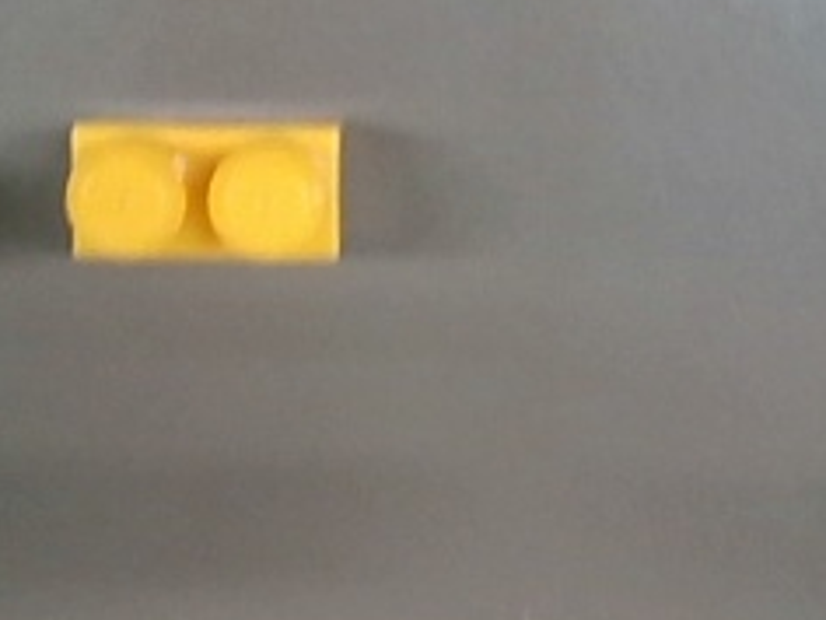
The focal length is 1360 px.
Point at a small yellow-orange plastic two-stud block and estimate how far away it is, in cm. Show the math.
Pixel: (159, 187)
Opposite edges: (68, 190), (337, 190)
Span in the image = 337 − 68 = 269 px
Physical span ≈ 6.0 cm
Depth = focal length × physical span / span in the image = 1360 × 6.0 / 269 = 30.3 cm
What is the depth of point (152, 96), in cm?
34.9
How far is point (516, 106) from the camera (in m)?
0.354
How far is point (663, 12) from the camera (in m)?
0.351
